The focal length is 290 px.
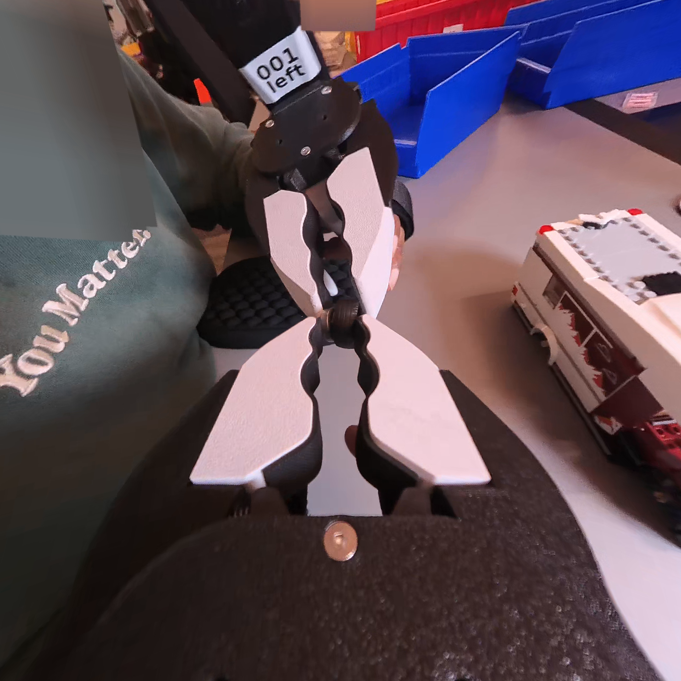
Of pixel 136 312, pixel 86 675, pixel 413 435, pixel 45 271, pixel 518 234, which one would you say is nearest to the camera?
pixel 86 675

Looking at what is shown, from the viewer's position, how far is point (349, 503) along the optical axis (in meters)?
0.185

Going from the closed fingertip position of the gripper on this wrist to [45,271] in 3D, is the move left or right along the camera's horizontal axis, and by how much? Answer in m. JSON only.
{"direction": "left", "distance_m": 0.152}

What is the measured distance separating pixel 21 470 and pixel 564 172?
1.830 ft

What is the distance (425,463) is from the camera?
0.066 meters

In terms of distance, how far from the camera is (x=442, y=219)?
35.1 cm

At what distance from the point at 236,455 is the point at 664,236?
0.264 metres

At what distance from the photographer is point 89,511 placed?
0.486 ft

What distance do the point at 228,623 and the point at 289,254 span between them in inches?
5.73

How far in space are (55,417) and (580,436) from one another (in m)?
0.300

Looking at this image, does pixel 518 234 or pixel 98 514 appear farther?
pixel 518 234

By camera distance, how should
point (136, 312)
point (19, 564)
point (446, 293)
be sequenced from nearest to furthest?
point (19, 564) → point (136, 312) → point (446, 293)

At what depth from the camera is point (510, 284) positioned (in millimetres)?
269

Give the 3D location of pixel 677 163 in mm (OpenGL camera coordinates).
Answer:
(391, 206, -331)

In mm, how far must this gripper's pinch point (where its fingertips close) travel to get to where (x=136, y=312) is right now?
148

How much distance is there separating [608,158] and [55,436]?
60.0 centimetres

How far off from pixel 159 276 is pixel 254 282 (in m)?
0.103

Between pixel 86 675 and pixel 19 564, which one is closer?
pixel 86 675

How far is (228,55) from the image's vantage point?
145 mm

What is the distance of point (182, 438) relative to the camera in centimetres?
7.2

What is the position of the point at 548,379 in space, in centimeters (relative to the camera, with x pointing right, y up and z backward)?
(15.3, -2.9, -21.0)

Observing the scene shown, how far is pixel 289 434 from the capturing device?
7.3 centimetres

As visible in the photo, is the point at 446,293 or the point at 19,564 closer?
the point at 19,564

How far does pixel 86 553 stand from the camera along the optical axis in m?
0.145

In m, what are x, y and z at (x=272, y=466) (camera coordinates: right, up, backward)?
(-0.016, -0.029, -0.066)

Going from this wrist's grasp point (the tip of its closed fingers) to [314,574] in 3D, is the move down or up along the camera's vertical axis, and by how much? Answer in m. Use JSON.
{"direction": "down", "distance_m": 0.046}

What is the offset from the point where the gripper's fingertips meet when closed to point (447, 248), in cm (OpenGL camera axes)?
(11.9, 9.3, -17.3)
